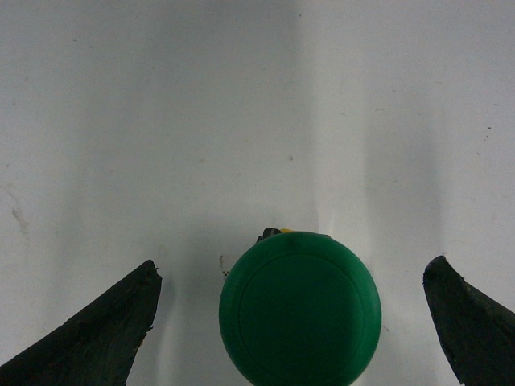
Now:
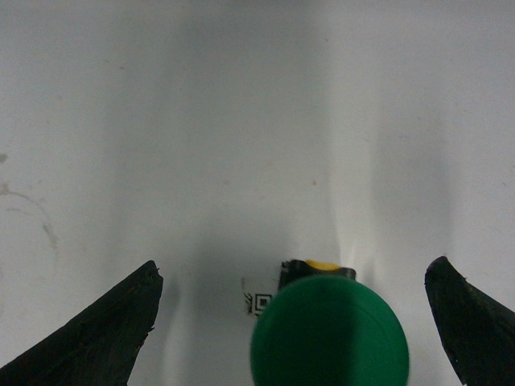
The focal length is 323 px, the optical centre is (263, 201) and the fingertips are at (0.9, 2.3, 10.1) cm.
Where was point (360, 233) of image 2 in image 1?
[339, 207]
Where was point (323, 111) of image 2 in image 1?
[299, 86]
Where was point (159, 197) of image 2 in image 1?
[133, 178]
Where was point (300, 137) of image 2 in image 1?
[276, 113]
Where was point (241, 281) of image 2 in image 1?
[220, 259]
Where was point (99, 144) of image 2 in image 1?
[69, 126]
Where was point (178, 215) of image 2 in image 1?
[153, 195]
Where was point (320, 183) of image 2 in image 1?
[297, 158]
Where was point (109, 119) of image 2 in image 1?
[80, 100]
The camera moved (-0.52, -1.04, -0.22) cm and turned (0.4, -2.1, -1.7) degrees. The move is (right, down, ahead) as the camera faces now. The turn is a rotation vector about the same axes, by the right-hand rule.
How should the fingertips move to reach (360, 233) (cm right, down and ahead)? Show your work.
Match in image 1: (339, 207)
Lens distortion: small
Without the rotation = (339, 207) rotated by (-0.4, 2.1, 1.7) degrees = (351, 212)
Disparity in y = 212 - 233 = -21 px
Pixels from centre = 212 - 201 = 11 px
Depth = (focal length * move down - pixels from centre * move ahead) / disparity = (323 * (-1.04) - 11 * (-0.22)) / (-21) = (-335.92 - (-2.42)) / (-21) = -333.5 / (-21) = 15.9 cm
Right of the camera = (x - centre x) * depth / focal length = (360 - 263) * 15.9 / 323 = 4.8 cm
Down from the camera = (y - centre y) * depth / focal length = (233 - 201) * 15.9 / 323 = 1.6 cm
From the fingertips = (right, down, depth) - fingertips = (4.8, 1.6, 15.9) - (0.9, 2.3, 10.1) = (3.9, -0.7, 5.8) cm
Between the fingers? no
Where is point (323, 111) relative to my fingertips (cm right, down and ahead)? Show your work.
Match in image 1: (299, 86)
Lens distortion: small
Without the rotation = (299, 86) rotated by (-0.4, 2.1, 1.7) degrees = (314, 89)
Disparity in y = 89 - 111 = -22 px
Pixels from centre = 89 - 201 = -112 px
Depth = (focal length * move down - pixels from centre * move ahead) / disparity = (323 * (-1.04) - (-112) * (-0.22)) / (-22) = (-335.92 - 24.64) / (-22) = -360.56 / (-22) = 16.4 cm
Right of the camera = (x - centre x) * depth / focal length = (323 - 263) * 16.4 / 323 = 3.0 cm
Down from the camera = (y - centre y) * depth / focal length = (111 - 201) * 16.4 / 323 = -4.6 cm
From the fingertips = (right, down, depth) - fingertips = (3.0, -4.6, 16.4) - (0.9, 2.3, 10.1) = (2.1, -6.9, 6.3) cm
Between the fingers? no
